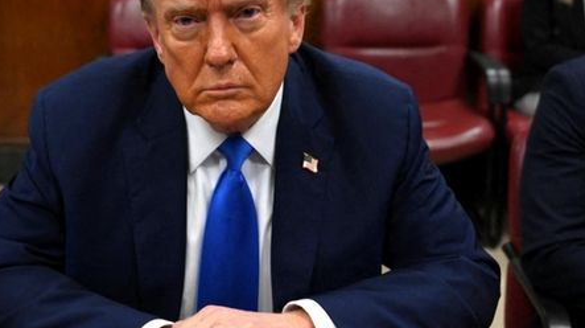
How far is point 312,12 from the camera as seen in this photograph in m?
4.01

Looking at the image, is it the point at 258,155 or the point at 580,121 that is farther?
the point at 580,121

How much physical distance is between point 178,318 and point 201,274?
3.5 inches

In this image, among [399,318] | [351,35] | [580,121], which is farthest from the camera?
[351,35]

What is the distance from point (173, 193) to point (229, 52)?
27 centimetres

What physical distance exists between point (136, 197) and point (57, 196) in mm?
126

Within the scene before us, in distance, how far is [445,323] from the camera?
1.41 m

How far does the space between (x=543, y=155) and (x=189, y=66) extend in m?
0.91

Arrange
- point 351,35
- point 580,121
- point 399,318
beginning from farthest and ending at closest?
point 351,35
point 580,121
point 399,318

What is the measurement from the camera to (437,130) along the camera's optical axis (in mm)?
3705

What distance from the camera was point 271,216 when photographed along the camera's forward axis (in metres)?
1.57

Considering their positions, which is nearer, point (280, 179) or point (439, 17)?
point (280, 179)

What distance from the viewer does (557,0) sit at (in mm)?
3988

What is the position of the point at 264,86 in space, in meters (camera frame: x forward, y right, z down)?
(1.45, -0.04, -0.11)

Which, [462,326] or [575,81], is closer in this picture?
[462,326]

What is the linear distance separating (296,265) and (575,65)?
87cm

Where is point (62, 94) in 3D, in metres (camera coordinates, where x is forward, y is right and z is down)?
(1.60, -0.37, -0.11)

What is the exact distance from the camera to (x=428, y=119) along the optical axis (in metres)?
3.84

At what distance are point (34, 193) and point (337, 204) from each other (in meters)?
0.47

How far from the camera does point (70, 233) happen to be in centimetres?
155

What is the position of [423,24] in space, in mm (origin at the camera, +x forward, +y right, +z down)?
(3966, 509, -544)

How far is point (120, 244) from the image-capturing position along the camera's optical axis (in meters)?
1.56

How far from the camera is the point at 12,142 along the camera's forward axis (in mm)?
4339
